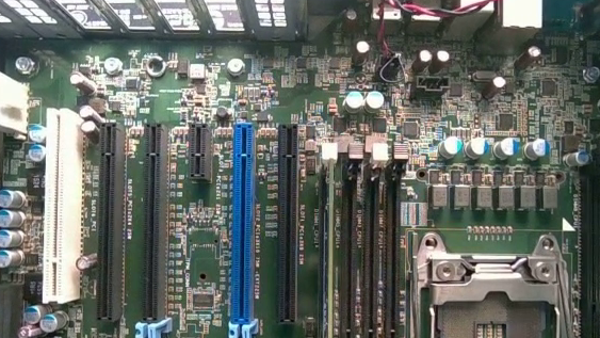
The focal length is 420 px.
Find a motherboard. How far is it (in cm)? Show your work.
Pixel: (261, 226)
Endpoints: (0, 253), (578, 250)
Span in pixels = √((578 - 0)² + (253 - 250)²) = 578 px
Real span ≈ 27.0 cm
Depth = focal length × real span / span in pixels = 420 × 27.0 / 578 = 19.6 cm
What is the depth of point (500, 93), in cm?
20.1
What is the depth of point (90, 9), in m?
0.175
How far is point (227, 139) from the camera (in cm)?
19.9
